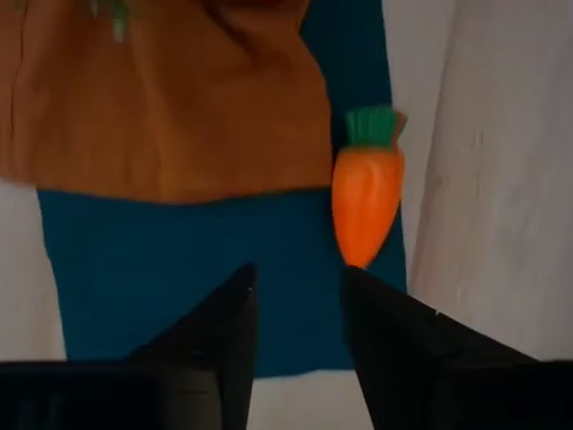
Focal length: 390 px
how far away is the teal cloth located at column 180, row 281 from the camera in this shot
(Unit: metres) A rough figure will do.
Answer:
0.25 meters
Could you tell me how far apart the teal cloth located at column 180, row 281 and the carrot located at column 367, row 197 really are? (Unit: metres) A rough figure will do.
Answer:
0.13 meters
In the actual world, pixel column 245, row 124 is how far from pixel column 119, row 157? (Unit: metres) A rough figure will do.
Answer:
0.08 meters
is the camera less than 0.1 meters away from the carrot located at column 367, row 197
Reply YES or NO.
Answer:
NO
Let me check the distance from pixel column 250, row 141 to pixel column 299, row 258. (Unit: metres) A rough figure will do.
Answer:
0.08 meters
How far is pixel column 493, row 121 to pixel column 320, row 194? (Unit: metres) A rough figure will do.
Answer:
0.12 meters
If I'm looking through this camera, how far away is pixel column 361, row 202? (Unit: metres) A rough figure will do.
Answer:
0.22 meters
